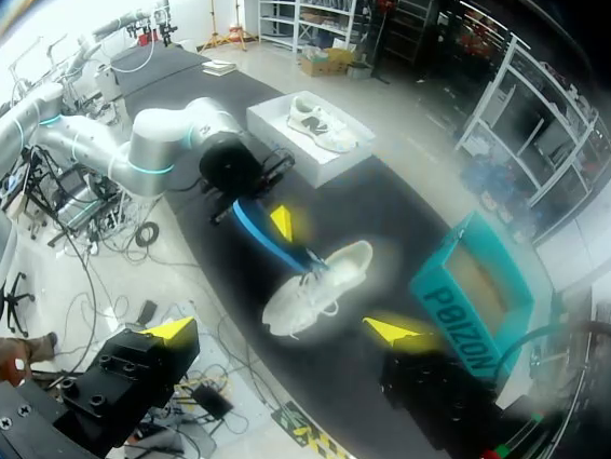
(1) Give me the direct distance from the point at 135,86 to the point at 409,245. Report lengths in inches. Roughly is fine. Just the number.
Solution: 74
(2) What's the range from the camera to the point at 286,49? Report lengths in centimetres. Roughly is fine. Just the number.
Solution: 341
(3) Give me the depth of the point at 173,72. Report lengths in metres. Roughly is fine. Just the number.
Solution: 1.12
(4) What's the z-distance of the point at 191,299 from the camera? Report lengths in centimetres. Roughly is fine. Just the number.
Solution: 117
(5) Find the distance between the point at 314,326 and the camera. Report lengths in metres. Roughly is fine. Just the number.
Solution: 0.49
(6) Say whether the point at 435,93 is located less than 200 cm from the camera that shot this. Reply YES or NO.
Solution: NO.
